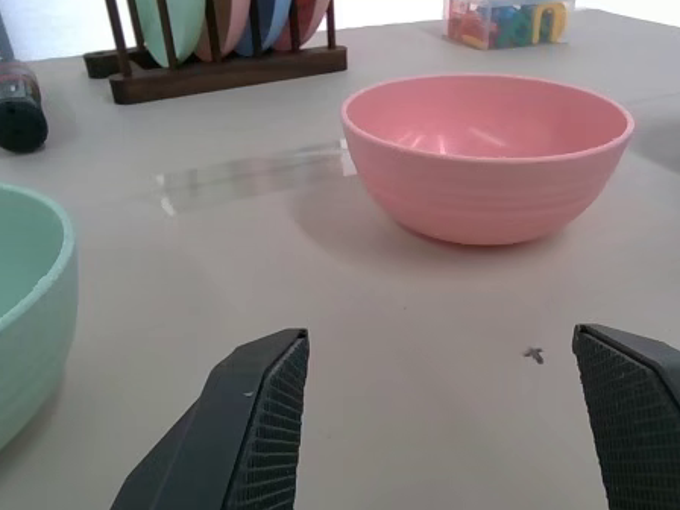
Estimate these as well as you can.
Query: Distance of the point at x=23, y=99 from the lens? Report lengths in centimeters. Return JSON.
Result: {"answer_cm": 41.1}
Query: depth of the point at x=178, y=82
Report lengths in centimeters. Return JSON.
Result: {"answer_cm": 52.8}
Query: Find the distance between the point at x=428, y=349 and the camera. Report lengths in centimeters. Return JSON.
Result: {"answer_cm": 21.7}
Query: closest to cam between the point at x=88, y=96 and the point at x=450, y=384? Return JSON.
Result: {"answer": "point at x=450, y=384"}
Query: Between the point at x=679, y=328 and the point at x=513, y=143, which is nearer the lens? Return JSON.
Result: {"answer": "point at x=679, y=328"}
